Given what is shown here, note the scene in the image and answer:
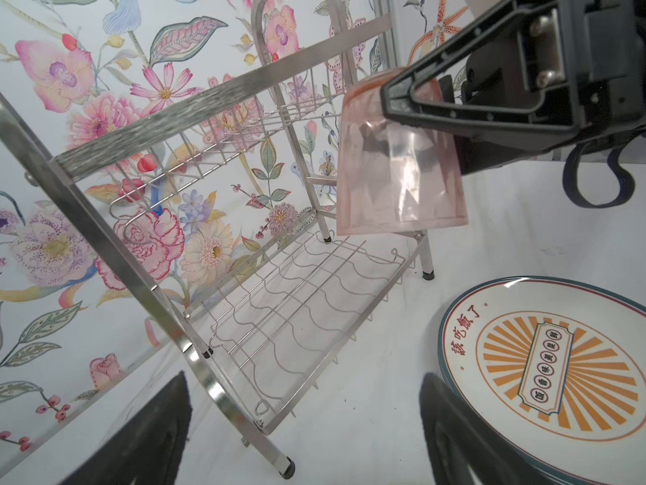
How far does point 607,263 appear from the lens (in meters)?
0.376

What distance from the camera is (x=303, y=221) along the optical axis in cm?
72.2

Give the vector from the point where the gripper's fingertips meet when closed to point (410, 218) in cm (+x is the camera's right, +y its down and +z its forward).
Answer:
(5.1, -6.0, 4.6)

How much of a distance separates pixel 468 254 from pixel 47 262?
2.211ft

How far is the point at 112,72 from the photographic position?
16.03 inches

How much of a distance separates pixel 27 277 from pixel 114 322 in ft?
0.474

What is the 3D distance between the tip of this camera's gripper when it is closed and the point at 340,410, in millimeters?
271

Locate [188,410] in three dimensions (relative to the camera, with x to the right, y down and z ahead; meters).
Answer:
(-0.048, 0.056, 0.096)

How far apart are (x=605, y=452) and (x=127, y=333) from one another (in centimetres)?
65.4

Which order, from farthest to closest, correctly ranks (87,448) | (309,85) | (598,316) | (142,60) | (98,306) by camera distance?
(309,85) → (98,306) → (142,60) → (87,448) → (598,316)

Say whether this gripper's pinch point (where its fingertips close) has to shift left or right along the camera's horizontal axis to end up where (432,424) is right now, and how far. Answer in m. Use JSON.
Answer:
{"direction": "right", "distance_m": 0.042}

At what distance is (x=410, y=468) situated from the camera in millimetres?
271

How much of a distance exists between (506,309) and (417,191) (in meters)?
0.285

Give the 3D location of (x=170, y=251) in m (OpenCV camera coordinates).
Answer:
(-0.307, 0.017, 0.525)

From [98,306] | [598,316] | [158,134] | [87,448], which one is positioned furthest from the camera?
[98,306]

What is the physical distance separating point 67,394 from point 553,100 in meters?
0.714

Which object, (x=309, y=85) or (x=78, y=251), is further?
(x=309, y=85)

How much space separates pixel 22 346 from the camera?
40.5 cm

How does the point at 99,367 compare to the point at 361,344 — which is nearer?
the point at 361,344

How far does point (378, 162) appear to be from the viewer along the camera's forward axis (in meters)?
0.144

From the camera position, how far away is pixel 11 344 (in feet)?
1.297

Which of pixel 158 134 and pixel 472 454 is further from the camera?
pixel 158 134

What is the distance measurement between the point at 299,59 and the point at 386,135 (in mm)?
108

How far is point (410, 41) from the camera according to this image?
28.21 inches

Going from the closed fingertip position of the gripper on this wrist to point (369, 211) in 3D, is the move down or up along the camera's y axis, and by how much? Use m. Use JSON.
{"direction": "up", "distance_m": 0.064}

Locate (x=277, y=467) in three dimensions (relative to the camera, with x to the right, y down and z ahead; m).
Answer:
(-0.047, 0.209, 0.275)

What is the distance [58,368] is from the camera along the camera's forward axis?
441mm
